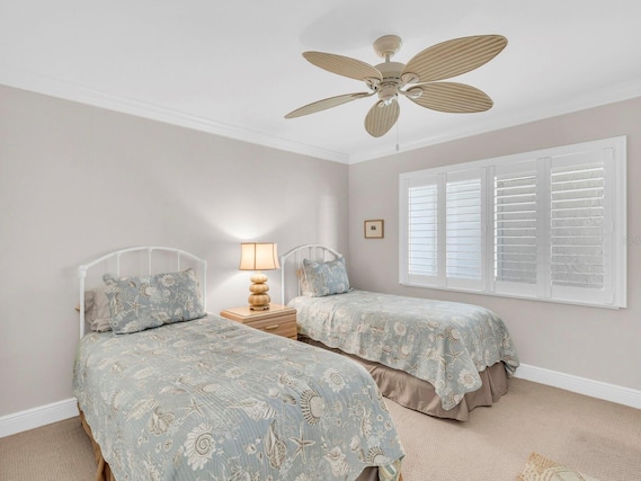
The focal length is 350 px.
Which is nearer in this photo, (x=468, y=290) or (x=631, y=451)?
(x=631, y=451)

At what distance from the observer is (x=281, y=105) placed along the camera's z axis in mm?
3094

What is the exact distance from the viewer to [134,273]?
2.96m

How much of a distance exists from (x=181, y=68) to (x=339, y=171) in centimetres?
280

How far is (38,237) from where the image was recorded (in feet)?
8.13

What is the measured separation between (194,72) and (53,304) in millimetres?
2034

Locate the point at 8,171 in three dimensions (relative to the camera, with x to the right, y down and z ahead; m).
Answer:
(-2.21, -0.49, 2.36)

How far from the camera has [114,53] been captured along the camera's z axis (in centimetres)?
220

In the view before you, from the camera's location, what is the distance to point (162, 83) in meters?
2.63

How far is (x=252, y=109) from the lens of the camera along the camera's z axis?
319cm

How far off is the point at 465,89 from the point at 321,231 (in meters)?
2.83

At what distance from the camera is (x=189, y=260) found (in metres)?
3.32

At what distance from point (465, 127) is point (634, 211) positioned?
1.64m

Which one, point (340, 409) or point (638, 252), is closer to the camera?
point (340, 409)

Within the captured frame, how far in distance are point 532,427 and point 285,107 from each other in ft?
10.5

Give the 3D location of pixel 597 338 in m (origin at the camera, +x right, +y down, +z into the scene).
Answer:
(2.37, 0.84, 3.09)

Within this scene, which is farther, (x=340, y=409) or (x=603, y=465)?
(x=603, y=465)

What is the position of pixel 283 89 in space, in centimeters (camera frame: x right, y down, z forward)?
(-30, -121, 277)

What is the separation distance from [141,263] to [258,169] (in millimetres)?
1623

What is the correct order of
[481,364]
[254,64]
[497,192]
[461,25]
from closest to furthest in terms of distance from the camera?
[461,25] < [254,64] < [481,364] < [497,192]

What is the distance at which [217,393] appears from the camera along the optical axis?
1485mm

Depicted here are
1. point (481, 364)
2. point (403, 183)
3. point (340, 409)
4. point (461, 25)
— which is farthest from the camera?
point (403, 183)

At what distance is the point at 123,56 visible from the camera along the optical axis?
2.24 metres
